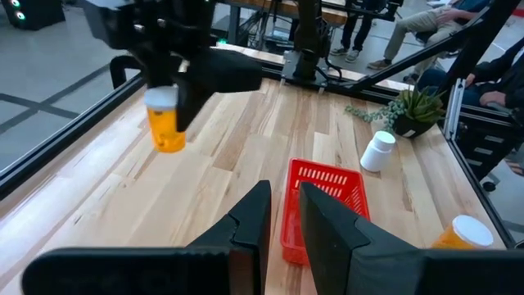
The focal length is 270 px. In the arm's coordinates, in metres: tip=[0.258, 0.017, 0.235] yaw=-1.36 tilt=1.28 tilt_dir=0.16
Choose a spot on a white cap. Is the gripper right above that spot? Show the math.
White cap: pixel (470, 229)
Spot straight below the gripper: below the image
Offset right in the image ≈ 0.287 m
Offset up in the image ≈ 0.137 m
Image right, in the arm's axes = (cos(yaw), sin(yaw)) = (cos(-1.36), sin(-1.36)) = (0.209, -0.978)
Image up, in the arm's axes = (-sin(yaw), cos(yaw)) = (0.978, 0.209)
Move = offset right × image right + offset up × image up = 0.287 × (0.209, -0.978) + 0.137 × (0.978, 0.209) = (0.194, -0.252) m
New position = tip + move = (0.258, 0.017) + (0.194, -0.252) = (0.452, -0.235) m
Distance to move = √(0.194² + (-0.252)²) = 0.318 m
Lined up (within 0.02 m)? 0.318 ≥ 0.02, so no
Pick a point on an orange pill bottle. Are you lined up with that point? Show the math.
Orange pill bottle: pixel (160, 97)
Spot straight below the gripper: below the image
Offset right in the image ≈ -0.114 m
Offset up in the image ≈ 0.185 m
Image right, in the arm's axes = (cos(yaw), sin(yaw)) = (cos(-1.36), sin(-1.36)) = (0.209, -0.978)
Image up, in the arm's axes = (-sin(yaw), cos(yaw)) = (0.978, 0.209)
Move = offset right × image right + offset up × image up = -0.114 × (0.209, -0.978) + 0.185 × (0.978, 0.209) = (0.157, 0.150) m
New position = tip + move = (0.258, 0.017) + (0.157, 0.150) = (0.415, 0.167) m
Distance to move = √(0.157² + 0.150²) = 0.217 m
Lined up (within 0.02 m)? 0.217 ≥ 0.02, so no
